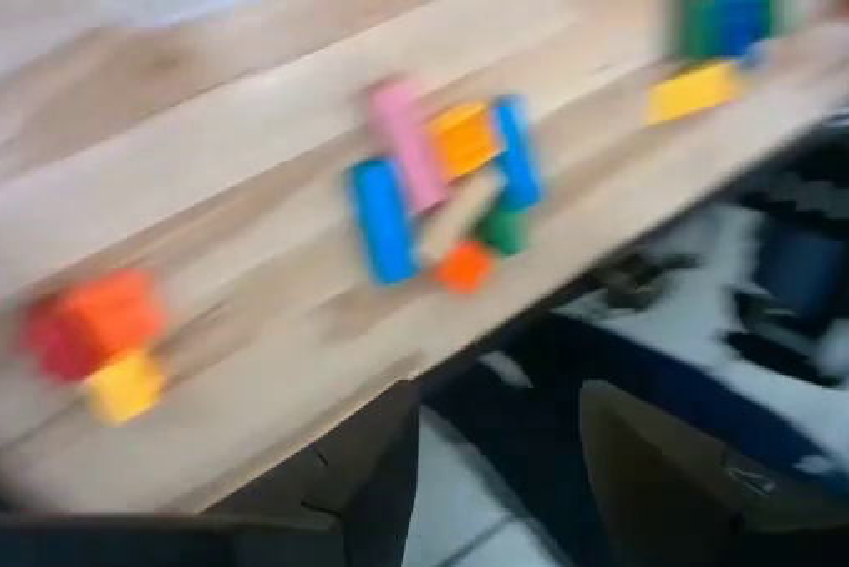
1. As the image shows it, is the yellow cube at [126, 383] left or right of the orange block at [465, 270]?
left
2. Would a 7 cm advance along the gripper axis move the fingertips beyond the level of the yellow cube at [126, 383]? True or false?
false
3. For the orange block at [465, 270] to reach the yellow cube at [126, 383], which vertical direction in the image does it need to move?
down
